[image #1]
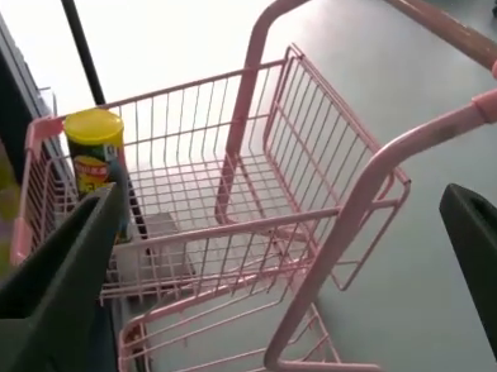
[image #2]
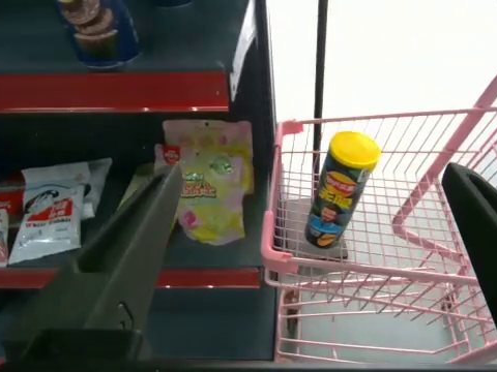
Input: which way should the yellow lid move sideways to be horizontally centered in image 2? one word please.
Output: left
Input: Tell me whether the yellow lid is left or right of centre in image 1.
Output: left
